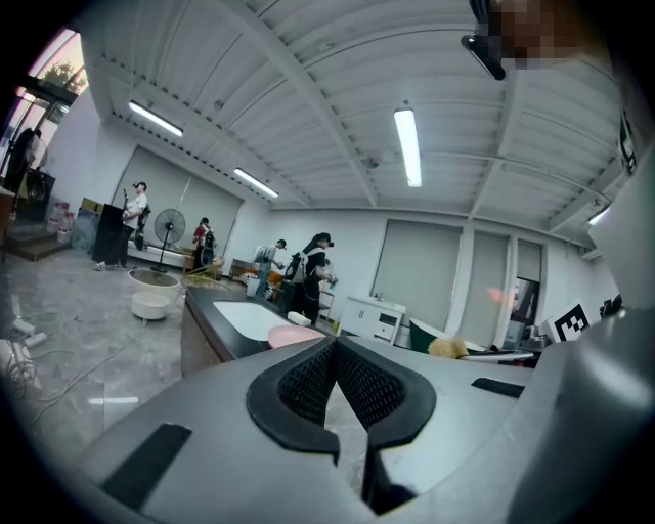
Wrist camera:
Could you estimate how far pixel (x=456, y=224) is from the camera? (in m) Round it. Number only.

2.65

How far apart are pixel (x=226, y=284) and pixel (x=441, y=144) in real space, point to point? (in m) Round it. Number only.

5.11

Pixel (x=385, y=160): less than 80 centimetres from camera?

No

